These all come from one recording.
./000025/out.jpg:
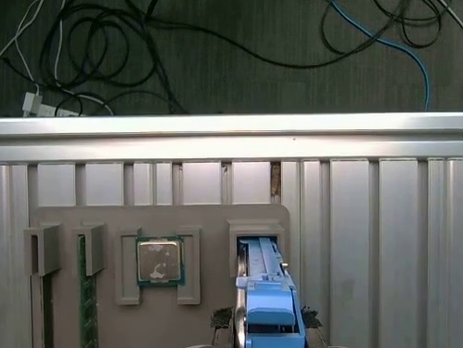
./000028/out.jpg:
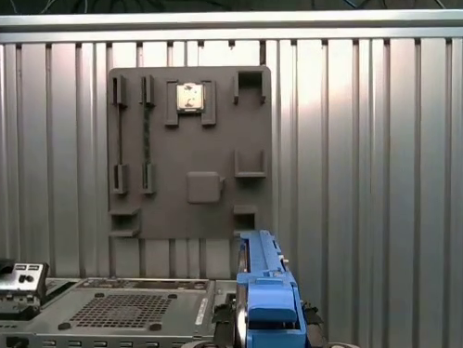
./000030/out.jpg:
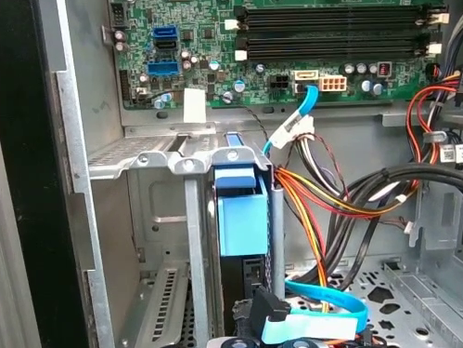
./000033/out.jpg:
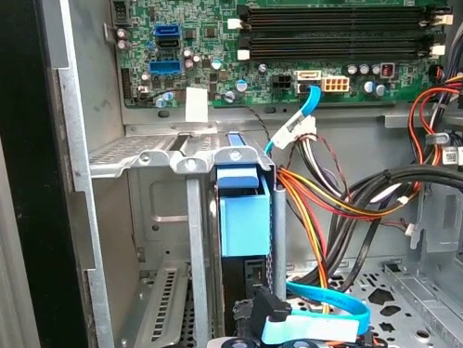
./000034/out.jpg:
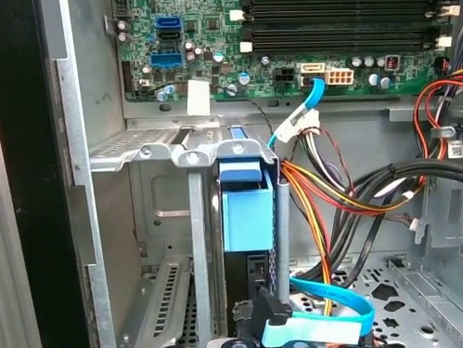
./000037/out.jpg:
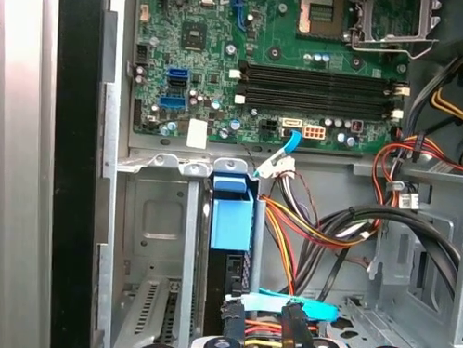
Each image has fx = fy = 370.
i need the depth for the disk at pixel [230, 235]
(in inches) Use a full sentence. The camera sees the disk at pixel [230, 235] at a depth of 8 inches.
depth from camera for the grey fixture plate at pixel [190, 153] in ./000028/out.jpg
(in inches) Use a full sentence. The z-distance from the camera to the grey fixture plate at pixel [190, 153] in ./000028/out.jpg is 18 inches.
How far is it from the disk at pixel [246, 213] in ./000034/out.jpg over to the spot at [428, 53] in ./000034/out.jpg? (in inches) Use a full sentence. A string stretched from the disk at pixel [246, 213] in ./000034/out.jpg to the spot at [428, 53] in ./000034/out.jpg would measure 9 inches.
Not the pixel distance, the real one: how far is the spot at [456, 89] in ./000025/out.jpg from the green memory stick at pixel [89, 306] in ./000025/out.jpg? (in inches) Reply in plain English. Straight-line distance, the spot at [456, 89] in ./000025/out.jpg to the green memory stick at pixel [89, 306] in ./000025/out.jpg: 48 inches.
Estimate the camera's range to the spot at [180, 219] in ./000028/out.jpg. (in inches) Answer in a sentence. The camera's distance to the spot at [180, 219] in ./000028/out.jpg comes out to 19 inches.
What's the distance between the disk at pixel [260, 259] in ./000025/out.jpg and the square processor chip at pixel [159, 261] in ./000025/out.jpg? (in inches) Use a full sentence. Going straight from the disk at pixel [260, 259] in ./000025/out.jpg to the square processor chip at pixel [159, 261] in ./000025/out.jpg covers 4 inches.
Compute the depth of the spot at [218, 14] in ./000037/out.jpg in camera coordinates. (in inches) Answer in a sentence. The camera's distance to the spot at [218, 14] in ./000037/out.jpg comes out to 13 inches.
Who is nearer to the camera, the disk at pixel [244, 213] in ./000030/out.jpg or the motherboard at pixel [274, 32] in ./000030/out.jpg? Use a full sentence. Comparing the disk at pixel [244, 213] in ./000030/out.jpg with the motherboard at pixel [274, 32] in ./000030/out.jpg, the nearer to the camera is the disk.
